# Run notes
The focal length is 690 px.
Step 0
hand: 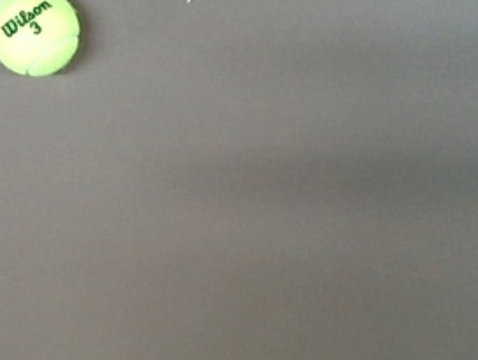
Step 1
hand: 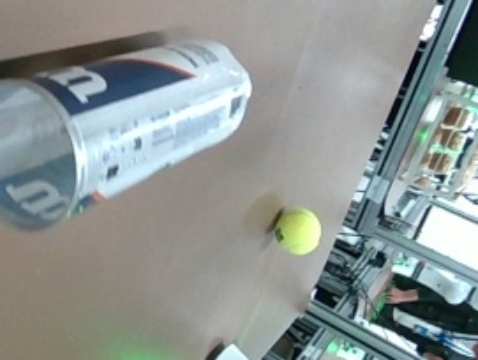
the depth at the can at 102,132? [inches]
12.9
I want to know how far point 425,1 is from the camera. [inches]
54.5
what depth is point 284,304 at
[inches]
56.2
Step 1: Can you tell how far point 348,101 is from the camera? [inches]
44.5
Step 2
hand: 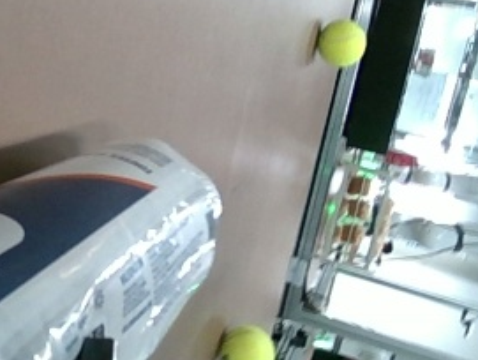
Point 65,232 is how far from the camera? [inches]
6.6
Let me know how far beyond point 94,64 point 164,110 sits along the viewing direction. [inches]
4.6
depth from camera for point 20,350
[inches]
5.0
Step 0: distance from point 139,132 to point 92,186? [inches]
2.4
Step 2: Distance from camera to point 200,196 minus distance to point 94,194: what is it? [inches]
2.2
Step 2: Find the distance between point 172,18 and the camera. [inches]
15.0
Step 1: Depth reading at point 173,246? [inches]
26.9
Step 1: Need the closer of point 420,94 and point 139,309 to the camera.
point 139,309
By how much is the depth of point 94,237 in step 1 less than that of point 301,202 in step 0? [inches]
3.4
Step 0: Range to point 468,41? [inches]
22.9
